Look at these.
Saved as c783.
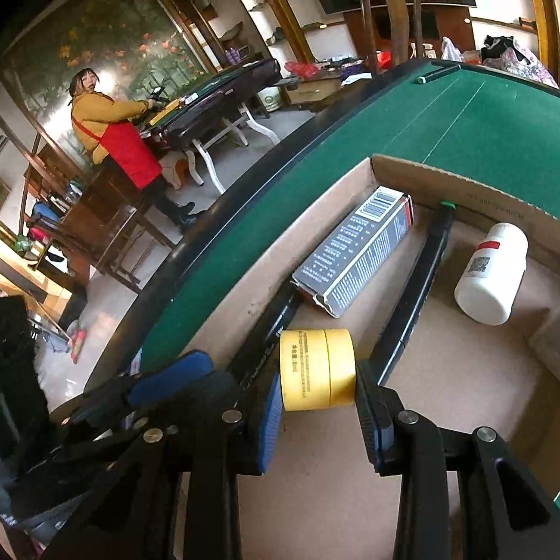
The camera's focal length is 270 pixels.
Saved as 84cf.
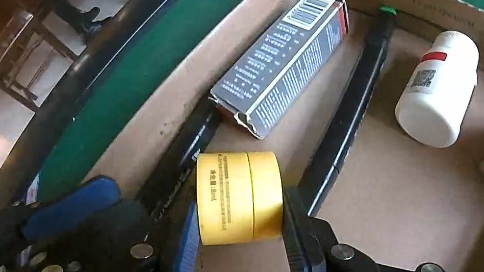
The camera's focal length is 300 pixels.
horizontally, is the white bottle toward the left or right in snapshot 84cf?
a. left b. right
b.
